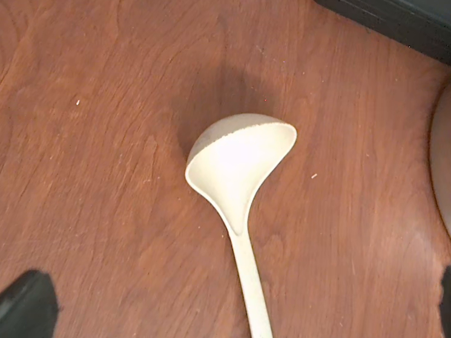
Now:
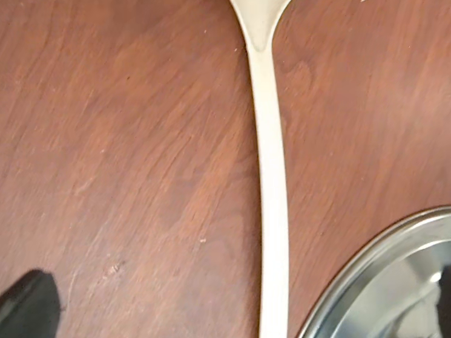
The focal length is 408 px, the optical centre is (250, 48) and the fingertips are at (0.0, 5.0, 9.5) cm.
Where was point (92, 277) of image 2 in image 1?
out of view
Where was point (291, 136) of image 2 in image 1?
[274, 297]
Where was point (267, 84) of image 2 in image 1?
[248, 259]
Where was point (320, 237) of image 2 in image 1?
out of view
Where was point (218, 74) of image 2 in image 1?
[212, 257]
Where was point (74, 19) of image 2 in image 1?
[109, 238]
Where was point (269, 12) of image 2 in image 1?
[241, 204]
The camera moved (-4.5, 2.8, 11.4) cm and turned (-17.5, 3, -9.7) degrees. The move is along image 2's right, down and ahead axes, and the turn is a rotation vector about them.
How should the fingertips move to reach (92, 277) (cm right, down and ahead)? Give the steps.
Match in image 1: out of view, so can't triangulate
Depth by eye: about 20.1 cm
Right of the camera: about -7.8 cm
Down from the camera: about 10.6 cm
From the fingertips = (right, down, depth) - fingertips = (-7.8, 10.6, 20.1) - (0.0, 5.0, 9.5) = (-7.8, 5.6, 10.6) cm
Between the fingers? no
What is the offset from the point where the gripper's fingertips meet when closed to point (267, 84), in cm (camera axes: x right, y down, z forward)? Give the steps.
Match in image 1: (248, 259)
Lens distortion: small
Corrected for the turn = (248, 259) rotated by (17.5, -3, 9.7) degrees = (206, 115)
Shift in x = 206 - 267 = -61 px
Pixels from centre = 206 - 250 = -44 px
Depth = (focal length * move right - pixels from centre * move ahead) / shift = (408 * (-4.5) - (-44) * 11.4) / (-61) = (-1836 - (-501.6)) / (-61) = -1334.4 / (-61) = 21.9 cm
Right of the camera = (x - centre x) * depth / focal length = (267 - 250) * 21.9 / 408 = 0.9 cm
Down from the camera = (y - centre y) * depth / focal length = (84 - 48) * 21.9 / 408 = 1.9 cm
From the fingertips = (right, down, depth) - fingertips = (0.9, 1.9, 21.9) - (0.0, 5.0, 9.5) = (0.9, -3.1, 12.4) cm
Between the fingers? no
